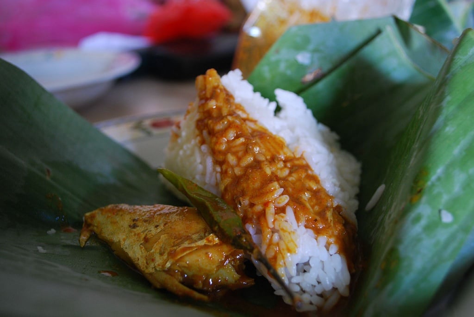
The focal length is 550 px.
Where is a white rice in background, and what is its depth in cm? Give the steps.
Pixel: (318, 153)
Opposite edges: (221, 79), (348, 291)
Size in the image = √((348 − 221)² + (291 − 79)²) = 247 px
True size ≈ 11.2 cm
Distance from the camera = focal length × true size ÷ size in the image = 550 × 11.2 ÷ 247 = 24.9 cm
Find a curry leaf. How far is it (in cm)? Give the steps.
Pixel: (223, 222)
Opposite edges: (159, 168), (301, 301)
Size in the image = √((301 − 159)² + (301 − 168)²) = 195 px
True size ≈ 7.3 cm
Distance from the camera = focal length × true size ÷ size in the image = 550 × 7.3 ÷ 195 = 20.6 cm
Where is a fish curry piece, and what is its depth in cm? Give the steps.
Pixel: (169, 248)
Opposite edges: (86, 214), (252, 283)
Size in the image = √((252 − 86)² + (283 − 214)²) = 180 px
True size ≈ 6.9 cm
Distance from the camera = focal length × true size ÷ size in the image = 550 × 6.9 ÷ 180 = 21.1 cm
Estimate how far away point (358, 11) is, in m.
0.369
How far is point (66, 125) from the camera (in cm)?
27.2
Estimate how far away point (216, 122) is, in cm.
23.7
